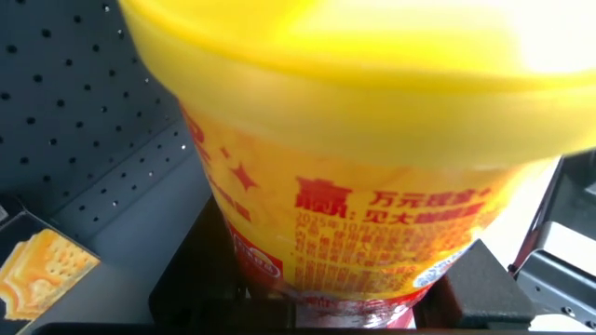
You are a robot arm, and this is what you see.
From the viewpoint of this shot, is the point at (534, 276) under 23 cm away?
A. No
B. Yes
A
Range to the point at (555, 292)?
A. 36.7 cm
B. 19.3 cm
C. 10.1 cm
A
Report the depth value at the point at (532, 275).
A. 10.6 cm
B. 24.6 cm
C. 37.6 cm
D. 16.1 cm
C
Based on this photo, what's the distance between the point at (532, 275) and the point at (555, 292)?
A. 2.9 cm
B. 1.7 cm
A
